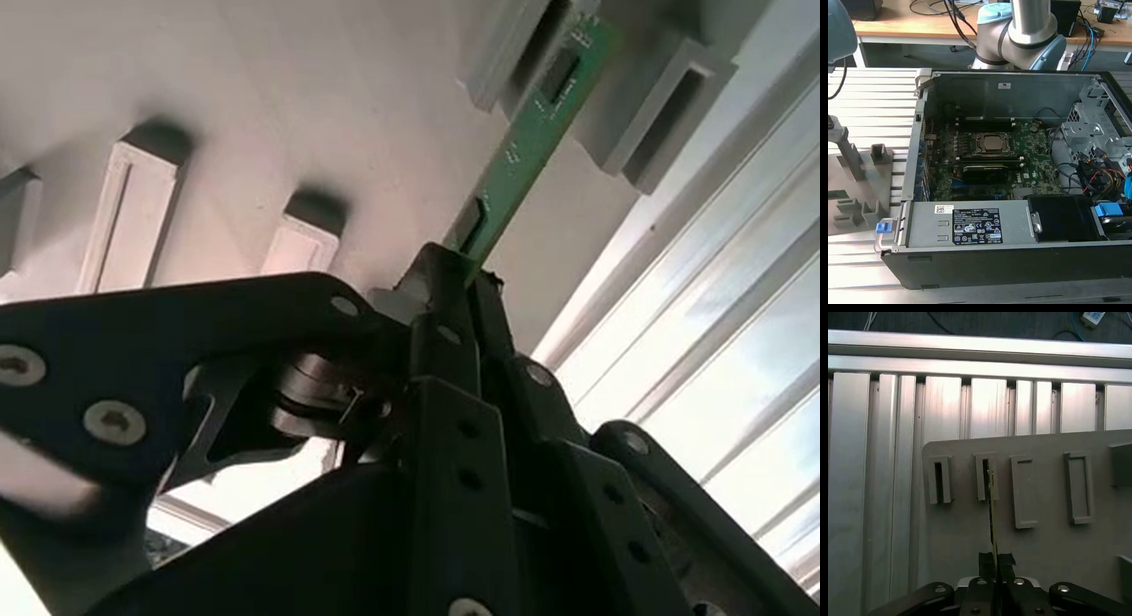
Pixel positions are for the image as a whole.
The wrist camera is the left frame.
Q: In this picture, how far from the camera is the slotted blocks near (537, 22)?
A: Roughly 160 mm from the viewpoint.
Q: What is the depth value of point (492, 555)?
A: That's 74 mm.
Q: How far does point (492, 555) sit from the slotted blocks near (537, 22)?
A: Straight line: 128 mm.
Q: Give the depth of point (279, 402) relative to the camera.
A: Its depth is about 111 mm.
